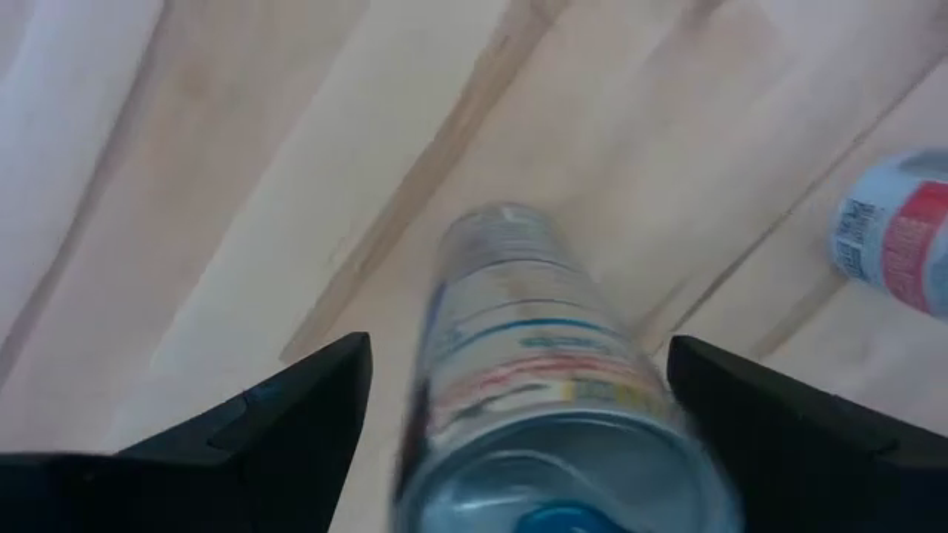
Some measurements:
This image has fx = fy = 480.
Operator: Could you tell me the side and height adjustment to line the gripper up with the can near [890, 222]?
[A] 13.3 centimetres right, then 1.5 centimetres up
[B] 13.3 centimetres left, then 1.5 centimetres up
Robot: [A]
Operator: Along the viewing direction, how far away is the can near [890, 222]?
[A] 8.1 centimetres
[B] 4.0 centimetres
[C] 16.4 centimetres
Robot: [C]
